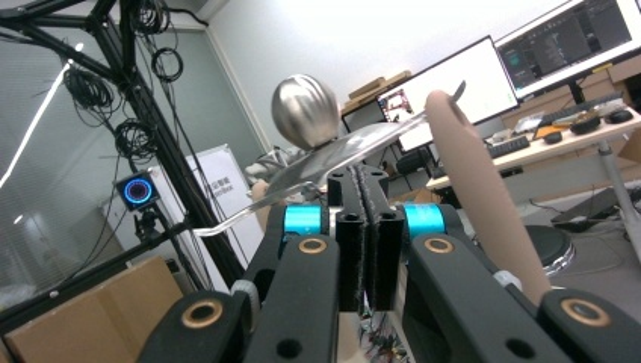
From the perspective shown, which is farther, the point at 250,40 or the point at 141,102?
the point at 250,40

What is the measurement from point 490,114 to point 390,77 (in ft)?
5.242

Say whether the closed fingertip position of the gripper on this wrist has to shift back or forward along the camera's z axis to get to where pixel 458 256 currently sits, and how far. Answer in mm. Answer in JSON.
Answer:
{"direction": "back", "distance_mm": 48}

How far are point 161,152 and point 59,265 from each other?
65.83 inches

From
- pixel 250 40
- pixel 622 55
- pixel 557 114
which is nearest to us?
pixel 622 55

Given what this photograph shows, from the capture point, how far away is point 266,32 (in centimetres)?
349.7

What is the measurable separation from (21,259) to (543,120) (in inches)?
130.02

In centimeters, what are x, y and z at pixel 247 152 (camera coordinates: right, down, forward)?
(-83.1, -32.2, 371.3)

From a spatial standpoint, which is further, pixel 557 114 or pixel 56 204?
pixel 56 204

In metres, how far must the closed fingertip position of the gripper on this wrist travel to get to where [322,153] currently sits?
0.043

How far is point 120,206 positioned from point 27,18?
61.48 inches

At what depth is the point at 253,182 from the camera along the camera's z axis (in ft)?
9.712

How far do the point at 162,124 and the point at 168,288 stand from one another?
108.0cm

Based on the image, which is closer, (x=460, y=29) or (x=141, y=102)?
(x=141, y=102)

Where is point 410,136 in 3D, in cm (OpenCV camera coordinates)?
(48.2, -23.5, 177.1)

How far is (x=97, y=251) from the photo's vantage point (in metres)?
2.474

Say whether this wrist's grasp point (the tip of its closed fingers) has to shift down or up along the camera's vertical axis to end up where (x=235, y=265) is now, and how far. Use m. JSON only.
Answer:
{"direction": "down", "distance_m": 0.394}

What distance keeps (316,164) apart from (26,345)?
2092 mm

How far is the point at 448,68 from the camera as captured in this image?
157.5 centimetres

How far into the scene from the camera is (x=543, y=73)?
4.867ft

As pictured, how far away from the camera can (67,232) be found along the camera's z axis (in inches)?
97.28

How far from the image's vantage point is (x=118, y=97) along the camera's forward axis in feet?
4.780

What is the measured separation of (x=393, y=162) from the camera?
3307 millimetres

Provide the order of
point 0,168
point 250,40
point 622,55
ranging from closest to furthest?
point 622,55 → point 0,168 → point 250,40

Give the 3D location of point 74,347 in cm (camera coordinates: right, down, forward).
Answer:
(-121.6, 82.3, 161.3)

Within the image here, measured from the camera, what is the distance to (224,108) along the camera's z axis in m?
3.679

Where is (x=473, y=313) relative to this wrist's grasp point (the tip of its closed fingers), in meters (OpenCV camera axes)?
(0.015, 0.014, -0.061)
